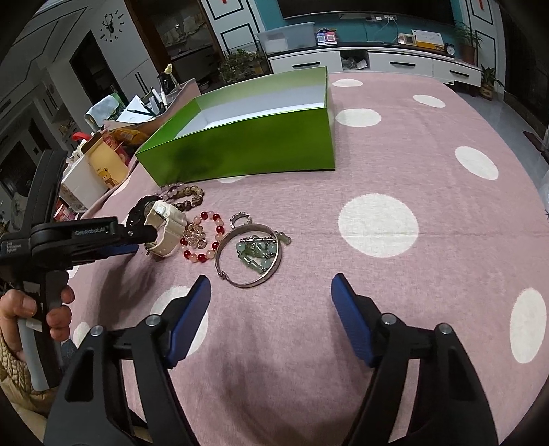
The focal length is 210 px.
Please tell me the depth of the spot at 139,205 as seen from the camera. Looks like 26.5cm.
The spot at 326,64 — depth? I'd say 133.6cm.
Distance of the spot at 186,266 from the lens? 19.5cm or so.
Quick check: how far is the spot at 326,64 from the spot at 139,205? Looks like 178.7cm.
Please tell me the depth of the spot at 204,364 as seen from the camera. I'd say 13.1cm.
How much greater is the camera distance to the spot at 403,126 than to the spot at 167,285? Looks like 5.2cm.
Work out how far the spot at 368,332 is from the spot at 403,126. About 29.3cm apart.
Give me the depth of the spot at 368,332. The spot at 368,332 sits about 6.8cm away.
